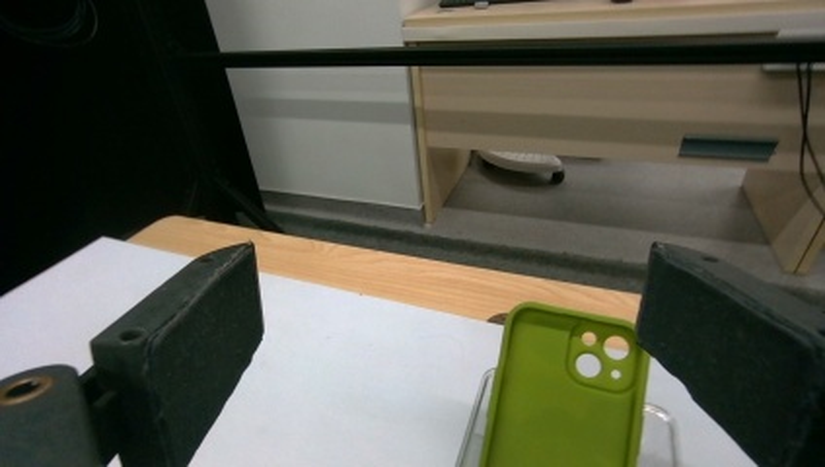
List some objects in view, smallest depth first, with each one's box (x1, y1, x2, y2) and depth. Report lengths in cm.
- green phone case: [481, 304, 650, 467]; 23.4 cm
- white paper sheet: [0, 239, 753, 467]; 34.5 cm
- wooden desk: [130, 216, 640, 321]; 44.5 cm
- wooden desk: [403, 0, 825, 272]; 118.3 cm
- office chair base: [475, 150, 564, 185]; 182.6 cm

